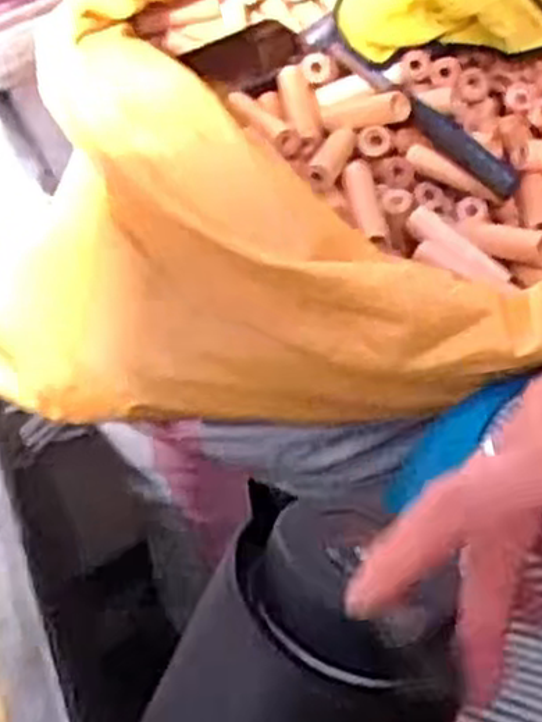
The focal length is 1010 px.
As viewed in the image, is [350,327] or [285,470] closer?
[350,327]

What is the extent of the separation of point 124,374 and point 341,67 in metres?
0.283

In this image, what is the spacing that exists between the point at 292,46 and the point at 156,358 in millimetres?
319

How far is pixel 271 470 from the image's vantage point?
0.788m

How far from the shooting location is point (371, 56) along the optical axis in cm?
74.1

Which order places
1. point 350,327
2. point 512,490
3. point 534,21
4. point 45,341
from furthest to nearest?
point 45,341
point 534,21
point 350,327
point 512,490

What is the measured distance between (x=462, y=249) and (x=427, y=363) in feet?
0.368

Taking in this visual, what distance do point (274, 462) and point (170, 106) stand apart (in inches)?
11.04

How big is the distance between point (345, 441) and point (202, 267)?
0.686ft

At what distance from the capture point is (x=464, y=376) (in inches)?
23.73

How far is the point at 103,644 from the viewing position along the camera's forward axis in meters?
1.103

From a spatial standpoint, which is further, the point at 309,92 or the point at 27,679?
the point at 309,92

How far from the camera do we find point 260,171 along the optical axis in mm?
648

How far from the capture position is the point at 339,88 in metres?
0.762

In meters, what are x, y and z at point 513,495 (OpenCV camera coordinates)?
(0.074, 0.041, 0.311)

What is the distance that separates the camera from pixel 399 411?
67.7 cm

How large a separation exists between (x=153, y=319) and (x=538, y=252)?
0.262m

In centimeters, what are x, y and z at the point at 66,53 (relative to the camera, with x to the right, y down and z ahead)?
(-13.6, -20.3, 66.3)

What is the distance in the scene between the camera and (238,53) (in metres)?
0.828

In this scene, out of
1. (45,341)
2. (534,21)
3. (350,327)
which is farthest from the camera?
(45,341)

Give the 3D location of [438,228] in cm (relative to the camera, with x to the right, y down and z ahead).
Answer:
(11.5, -9.0, 68.3)

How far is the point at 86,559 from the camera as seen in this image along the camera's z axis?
1124 millimetres

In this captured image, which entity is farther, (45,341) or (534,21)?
(45,341)
